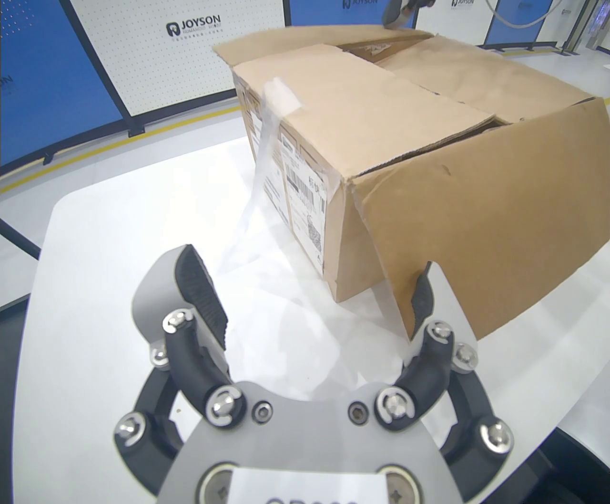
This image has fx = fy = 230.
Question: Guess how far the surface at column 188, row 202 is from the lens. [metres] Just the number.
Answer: 0.355

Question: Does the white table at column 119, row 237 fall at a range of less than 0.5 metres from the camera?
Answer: yep

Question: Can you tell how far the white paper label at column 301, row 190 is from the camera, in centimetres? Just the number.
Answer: 19.5

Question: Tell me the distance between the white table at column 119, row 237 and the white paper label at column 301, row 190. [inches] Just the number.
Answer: 11.7

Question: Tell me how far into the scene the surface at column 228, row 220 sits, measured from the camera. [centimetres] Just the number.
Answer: 32.8

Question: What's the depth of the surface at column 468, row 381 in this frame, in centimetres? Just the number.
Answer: 7.5

